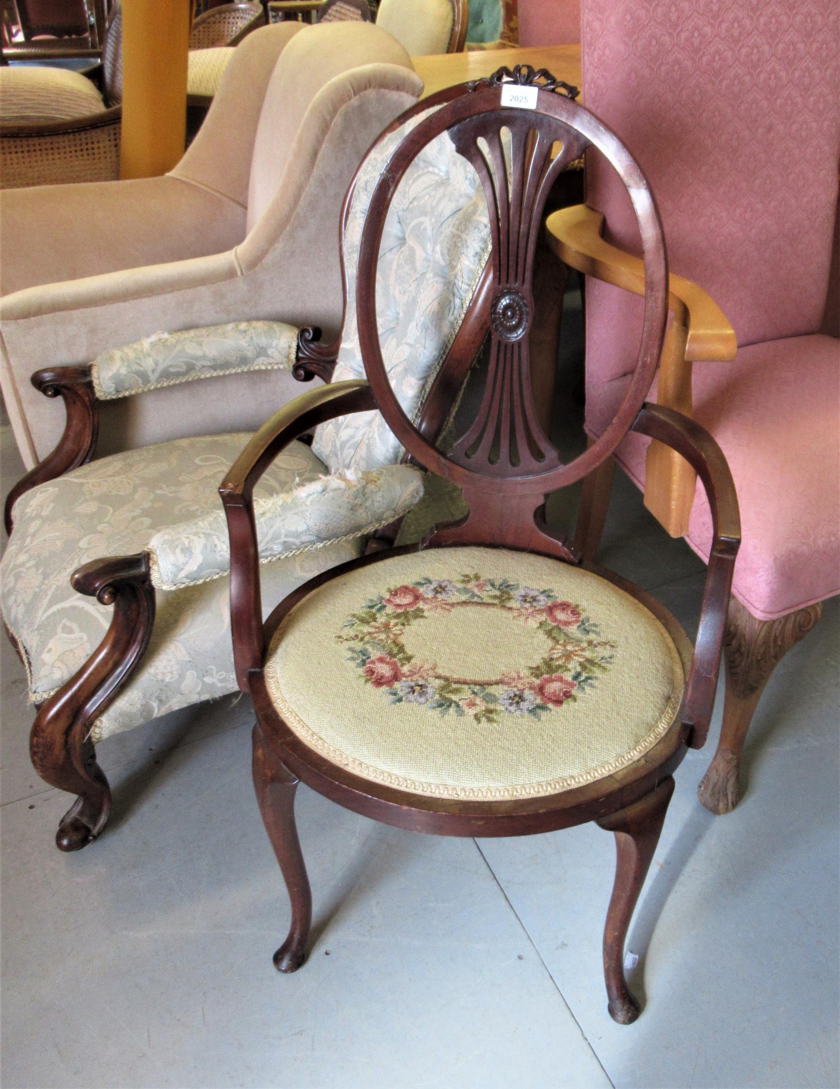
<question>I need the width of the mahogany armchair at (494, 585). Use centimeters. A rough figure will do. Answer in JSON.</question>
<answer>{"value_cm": 56}</answer>
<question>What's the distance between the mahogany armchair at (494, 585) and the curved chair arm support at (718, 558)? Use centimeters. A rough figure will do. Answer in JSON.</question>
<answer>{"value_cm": 30}</answer>
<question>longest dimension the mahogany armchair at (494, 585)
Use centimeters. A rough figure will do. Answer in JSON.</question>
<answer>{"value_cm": 105}</answer>
